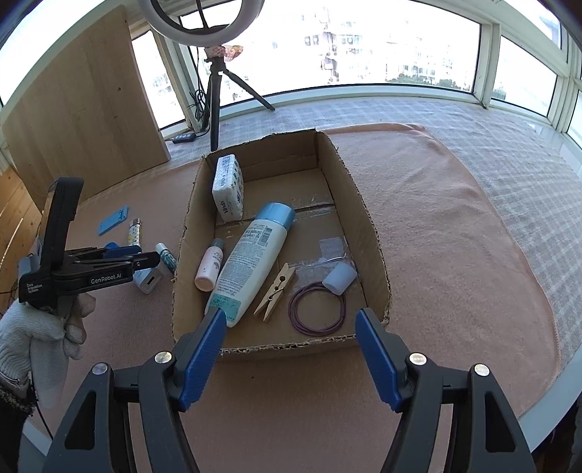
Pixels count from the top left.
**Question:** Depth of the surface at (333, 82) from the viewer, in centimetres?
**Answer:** 52.5 centimetres

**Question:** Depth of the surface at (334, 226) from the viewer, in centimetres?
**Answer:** 27.1 centimetres

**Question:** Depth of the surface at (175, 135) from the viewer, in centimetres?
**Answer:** 52.6 centimetres

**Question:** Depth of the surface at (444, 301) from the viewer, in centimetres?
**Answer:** 20.0 centimetres

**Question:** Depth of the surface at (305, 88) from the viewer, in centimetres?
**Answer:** 53.6 centimetres

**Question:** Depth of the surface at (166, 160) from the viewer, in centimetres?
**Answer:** 45.2 centimetres

